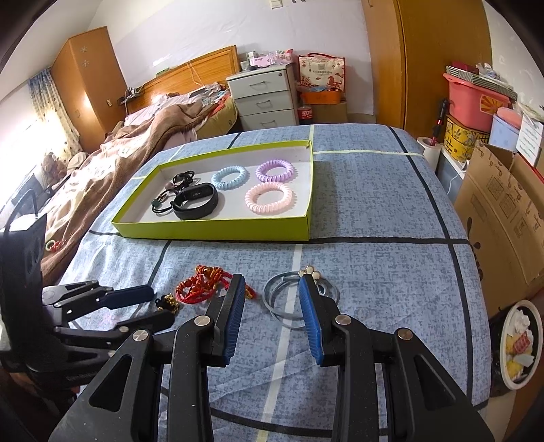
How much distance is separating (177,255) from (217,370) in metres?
0.132

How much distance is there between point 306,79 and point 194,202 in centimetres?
148.5

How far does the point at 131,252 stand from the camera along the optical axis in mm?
238

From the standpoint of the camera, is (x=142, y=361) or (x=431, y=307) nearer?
(x=142, y=361)

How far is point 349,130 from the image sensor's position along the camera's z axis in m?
0.332

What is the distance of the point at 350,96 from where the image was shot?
4.524ft

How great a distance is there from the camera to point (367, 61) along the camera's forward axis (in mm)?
1099

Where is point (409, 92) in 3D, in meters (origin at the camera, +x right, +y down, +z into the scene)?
(0.629, -0.615, 0.640)

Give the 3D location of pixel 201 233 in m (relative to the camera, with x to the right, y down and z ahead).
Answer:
(-0.072, 0.005, 0.210)

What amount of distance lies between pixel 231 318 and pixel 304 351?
8.1 centimetres

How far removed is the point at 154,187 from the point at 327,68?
147.8 cm

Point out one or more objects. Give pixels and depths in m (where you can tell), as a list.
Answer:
- bowl (519, 343)
- gold flower (289, 299): 0.160 m
- brown blanket (136, 143): 0.980 m
- yellow-green tray (218, 231): 0.203 m
- pink bin (473, 99)

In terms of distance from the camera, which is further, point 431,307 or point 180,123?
point 180,123

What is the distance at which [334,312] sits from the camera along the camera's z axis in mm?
86

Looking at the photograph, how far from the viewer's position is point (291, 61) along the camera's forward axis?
115.6 cm

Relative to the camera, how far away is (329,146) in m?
0.304

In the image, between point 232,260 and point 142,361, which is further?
point 232,260

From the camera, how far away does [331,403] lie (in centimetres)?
9.8
